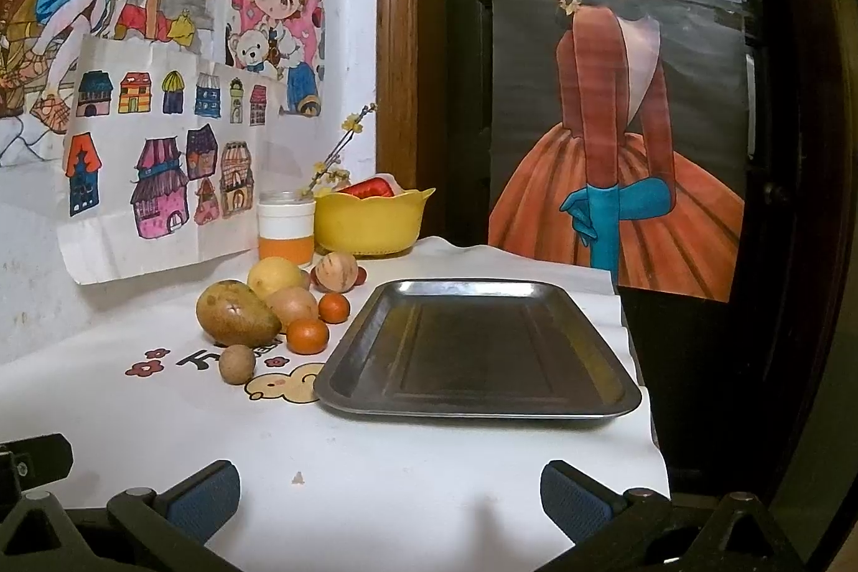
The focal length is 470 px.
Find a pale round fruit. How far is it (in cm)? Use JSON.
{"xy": [237, 363], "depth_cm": 30.5}
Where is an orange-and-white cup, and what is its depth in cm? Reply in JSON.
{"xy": [285, 225], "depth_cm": 60.9}
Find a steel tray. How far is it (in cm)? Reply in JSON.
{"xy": [438, 348], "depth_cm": 37.9}
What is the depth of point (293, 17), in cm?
58.7
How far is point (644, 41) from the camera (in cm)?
72.2
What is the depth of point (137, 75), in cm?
37.3
